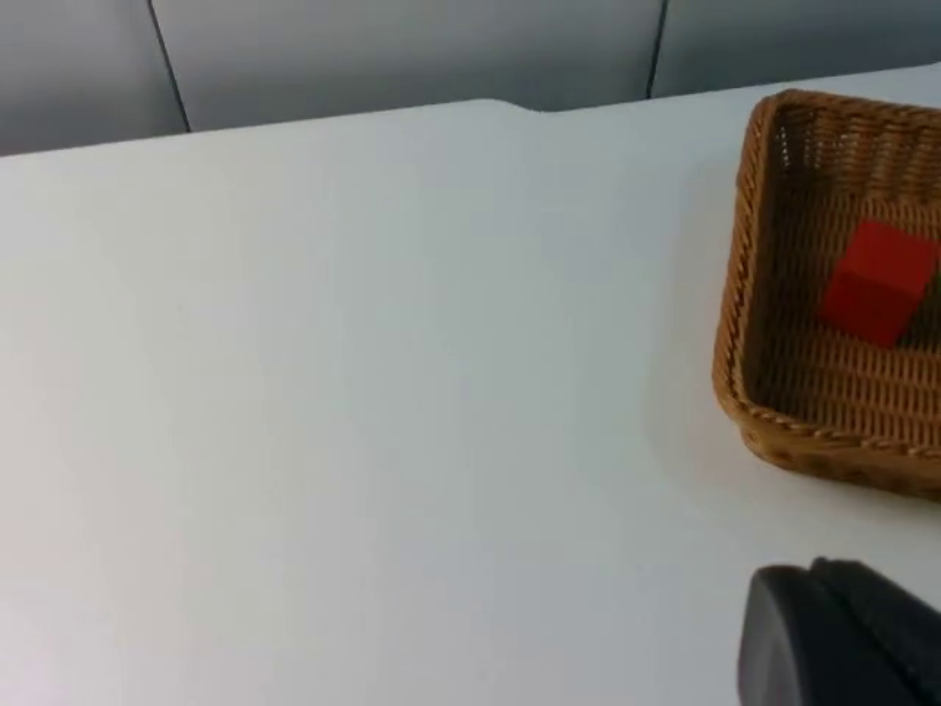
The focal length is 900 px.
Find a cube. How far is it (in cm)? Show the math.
Pixel: (878, 284)
Edges: (853, 337), (902, 232)
Size in the image = √((902 - 853)² + (337 - 232)²) = 116 px
Actual size ≈ 6.9 cm
Depth = focal length × actual size / size in the image = 900 × 6.9 / 116 = 53.5 cm
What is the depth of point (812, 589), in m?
0.11
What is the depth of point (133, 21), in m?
0.70
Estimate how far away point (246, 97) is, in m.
0.76
